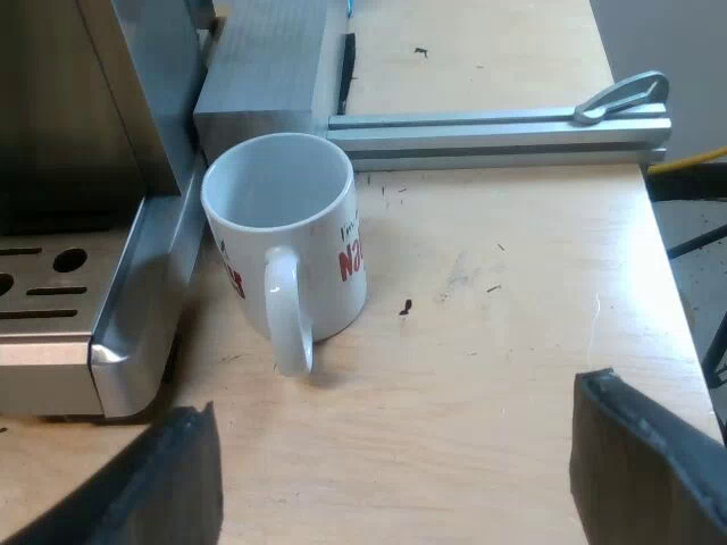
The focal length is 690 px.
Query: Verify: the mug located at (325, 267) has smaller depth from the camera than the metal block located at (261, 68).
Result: yes
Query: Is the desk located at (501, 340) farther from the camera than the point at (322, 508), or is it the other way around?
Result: desk located at (501, 340)
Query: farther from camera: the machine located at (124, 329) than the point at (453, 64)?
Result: no
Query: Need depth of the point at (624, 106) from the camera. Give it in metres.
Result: 0.490
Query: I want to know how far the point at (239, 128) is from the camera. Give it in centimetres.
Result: 44.6
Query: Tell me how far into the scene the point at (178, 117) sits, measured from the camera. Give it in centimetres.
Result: 43.3
